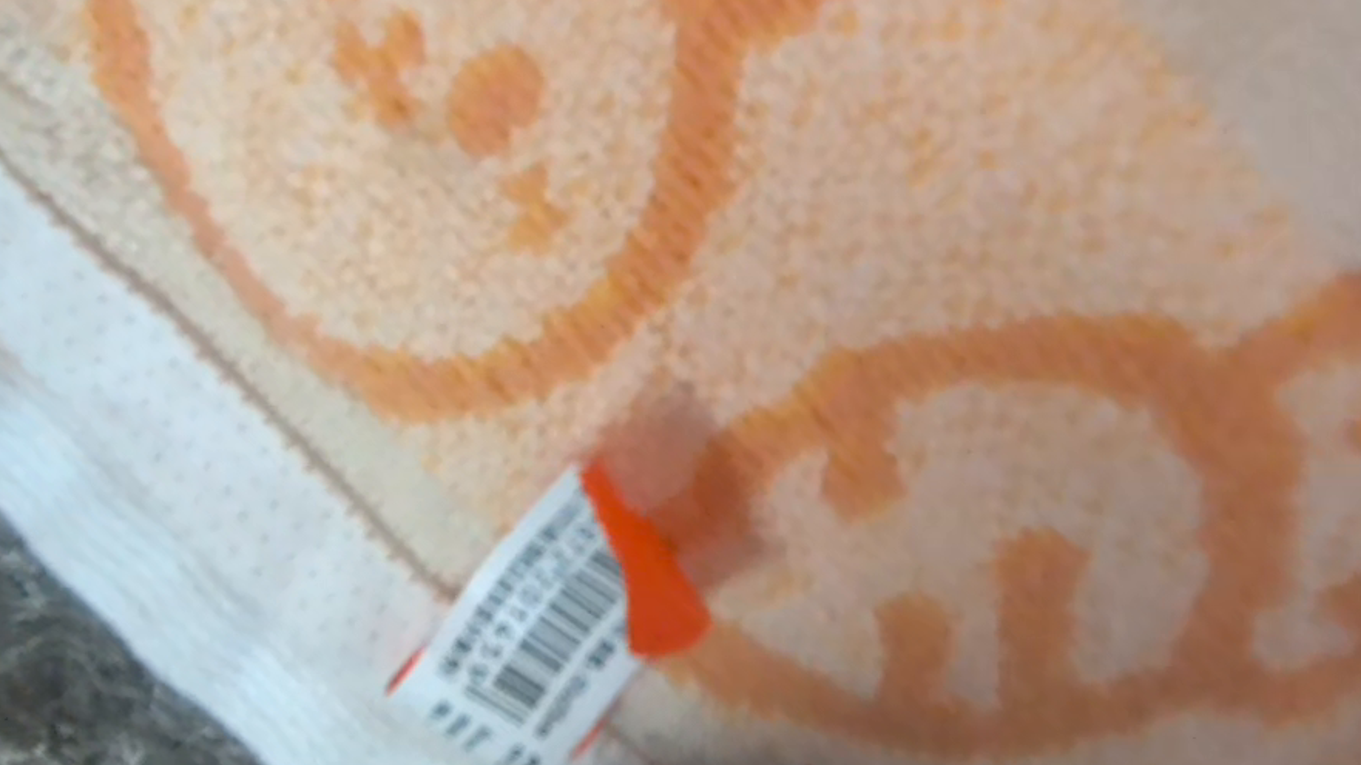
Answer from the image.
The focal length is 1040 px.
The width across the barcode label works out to 0.016 metres.
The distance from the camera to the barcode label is 0.086 metres.
